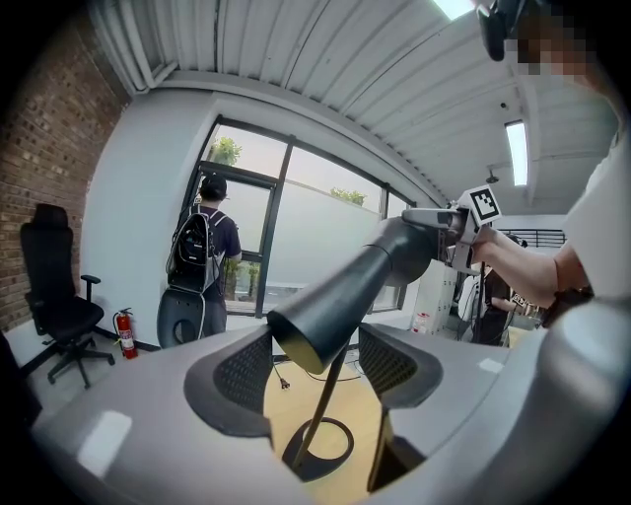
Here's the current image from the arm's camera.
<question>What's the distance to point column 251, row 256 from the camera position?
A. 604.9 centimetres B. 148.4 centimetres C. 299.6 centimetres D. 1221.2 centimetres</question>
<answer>B.</answer>
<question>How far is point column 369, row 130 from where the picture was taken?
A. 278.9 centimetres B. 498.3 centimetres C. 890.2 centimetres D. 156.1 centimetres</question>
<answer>D.</answer>
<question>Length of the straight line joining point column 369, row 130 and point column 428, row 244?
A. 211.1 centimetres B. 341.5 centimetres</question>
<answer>A.</answer>
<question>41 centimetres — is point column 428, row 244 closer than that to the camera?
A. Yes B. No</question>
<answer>A.</answer>
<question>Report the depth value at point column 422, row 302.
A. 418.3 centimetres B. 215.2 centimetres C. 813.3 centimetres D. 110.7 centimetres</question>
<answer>B.</answer>
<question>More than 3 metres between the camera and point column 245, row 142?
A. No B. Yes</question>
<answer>A.</answer>
